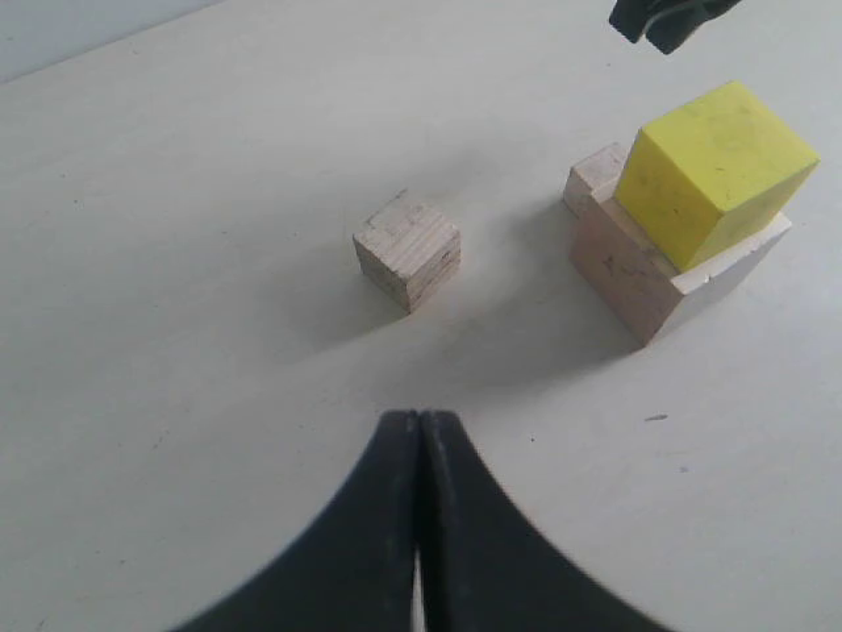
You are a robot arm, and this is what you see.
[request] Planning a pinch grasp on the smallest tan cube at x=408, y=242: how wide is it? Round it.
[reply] Approx. 0.06 metres.
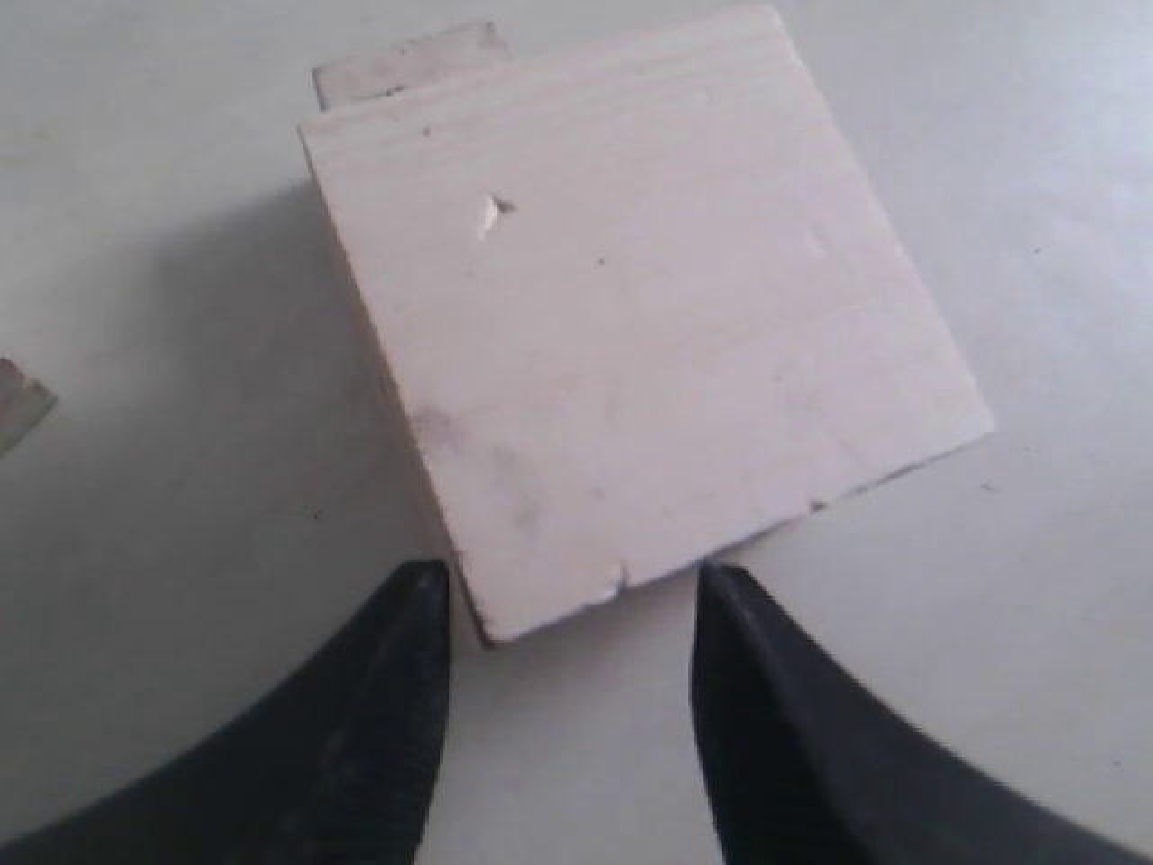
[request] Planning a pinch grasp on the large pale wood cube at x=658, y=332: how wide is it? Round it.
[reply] Approx. 0.08 metres.
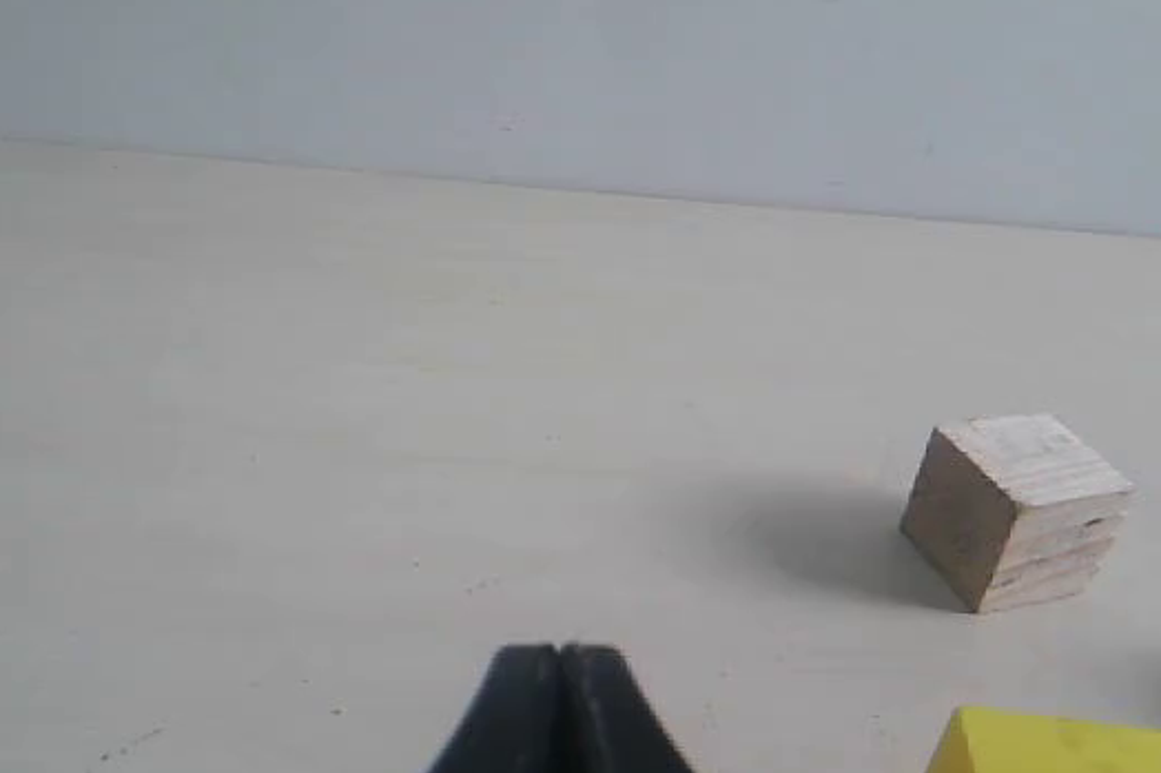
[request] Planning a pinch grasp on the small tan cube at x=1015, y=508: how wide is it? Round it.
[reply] Approx. 0.07 metres.
